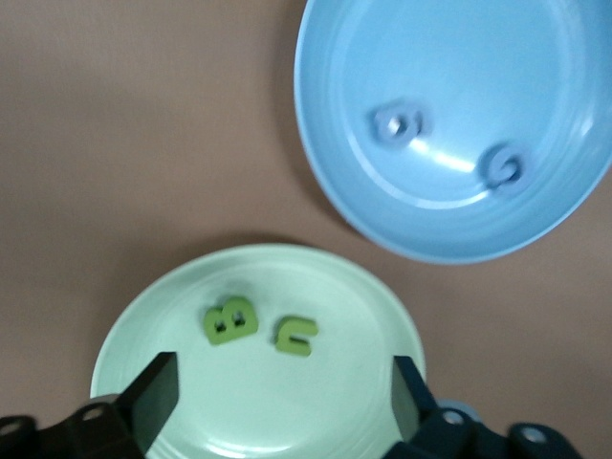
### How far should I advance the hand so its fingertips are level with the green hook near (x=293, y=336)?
6.5 cm.

